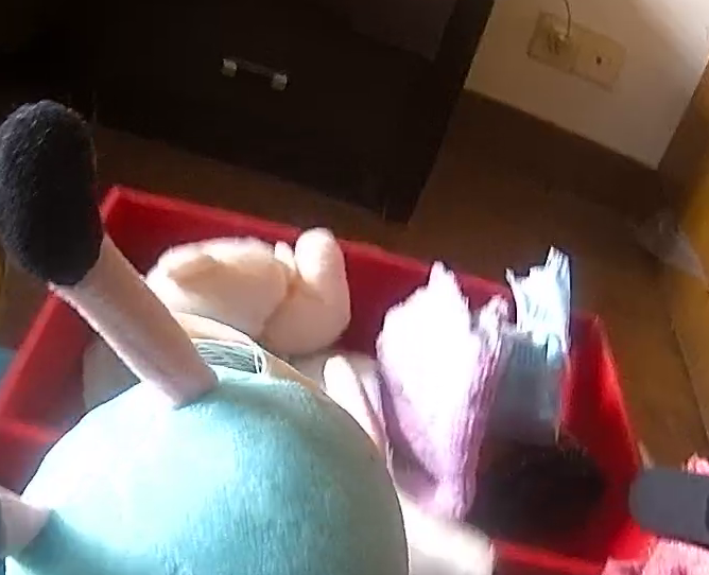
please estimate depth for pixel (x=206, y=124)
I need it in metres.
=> The camera is 1.118 metres from pixel (x=206, y=124).
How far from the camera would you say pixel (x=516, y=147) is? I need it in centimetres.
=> About 146.3 centimetres from the camera.
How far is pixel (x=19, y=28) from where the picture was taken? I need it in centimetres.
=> It's 90.3 centimetres away.
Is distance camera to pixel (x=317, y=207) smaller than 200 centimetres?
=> Yes.
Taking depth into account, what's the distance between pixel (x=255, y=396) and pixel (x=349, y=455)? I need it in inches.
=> About 0.6 inches, straight-line.
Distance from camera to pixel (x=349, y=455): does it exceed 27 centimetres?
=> No.
